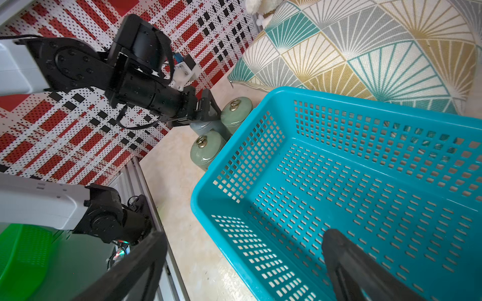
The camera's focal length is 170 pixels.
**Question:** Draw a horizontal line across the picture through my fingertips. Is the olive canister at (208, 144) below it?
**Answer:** No.

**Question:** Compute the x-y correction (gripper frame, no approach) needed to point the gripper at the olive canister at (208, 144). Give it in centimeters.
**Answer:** Shift 7 centimeters left and 6 centimeters down.

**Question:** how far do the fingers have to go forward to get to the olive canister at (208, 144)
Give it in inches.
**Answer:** About 10 inches, forward only.

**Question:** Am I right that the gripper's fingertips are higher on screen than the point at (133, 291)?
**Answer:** Yes.

